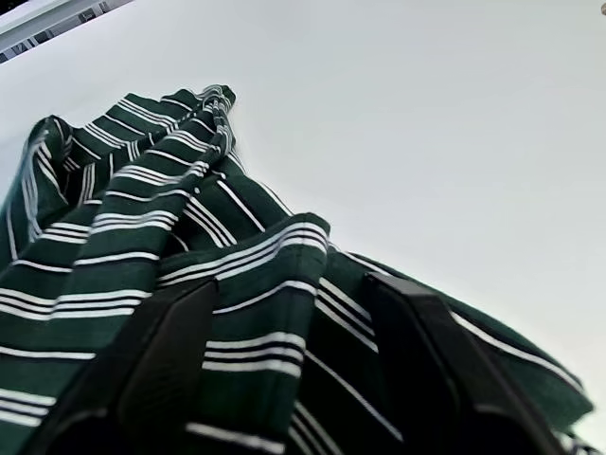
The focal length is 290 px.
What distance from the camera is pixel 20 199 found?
0.173 metres

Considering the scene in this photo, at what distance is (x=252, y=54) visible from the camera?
0.887 ft

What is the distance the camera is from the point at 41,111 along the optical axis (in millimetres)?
283

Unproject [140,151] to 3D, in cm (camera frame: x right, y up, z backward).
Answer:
(-11.2, 6.8, -20.1)

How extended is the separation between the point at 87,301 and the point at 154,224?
1.59 inches

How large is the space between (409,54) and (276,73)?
10.6 centimetres

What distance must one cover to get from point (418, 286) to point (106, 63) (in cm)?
40.3

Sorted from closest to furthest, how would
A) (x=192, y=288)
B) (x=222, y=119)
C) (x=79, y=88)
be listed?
(x=192, y=288) < (x=222, y=119) < (x=79, y=88)

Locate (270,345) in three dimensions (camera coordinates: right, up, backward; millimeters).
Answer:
(-9, -30, -88)

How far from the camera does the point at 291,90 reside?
226 mm

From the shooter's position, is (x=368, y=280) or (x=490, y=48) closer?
(x=368, y=280)

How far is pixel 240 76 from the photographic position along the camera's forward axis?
9.97 inches

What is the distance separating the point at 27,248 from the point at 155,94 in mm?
184

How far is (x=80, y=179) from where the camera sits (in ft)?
0.632

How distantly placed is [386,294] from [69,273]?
0.461 feet

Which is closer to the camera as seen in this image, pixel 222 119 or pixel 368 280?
pixel 368 280

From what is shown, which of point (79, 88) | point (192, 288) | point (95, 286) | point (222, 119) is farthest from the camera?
point (79, 88)

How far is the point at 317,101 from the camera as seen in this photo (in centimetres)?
20.9

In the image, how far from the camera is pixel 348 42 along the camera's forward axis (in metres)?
0.246

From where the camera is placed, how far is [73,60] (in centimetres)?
33.4

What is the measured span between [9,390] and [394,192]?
18.4cm

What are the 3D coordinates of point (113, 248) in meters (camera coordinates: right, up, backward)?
(-0.081, 0.000, -0.125)

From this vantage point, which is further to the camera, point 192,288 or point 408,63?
point 408,63
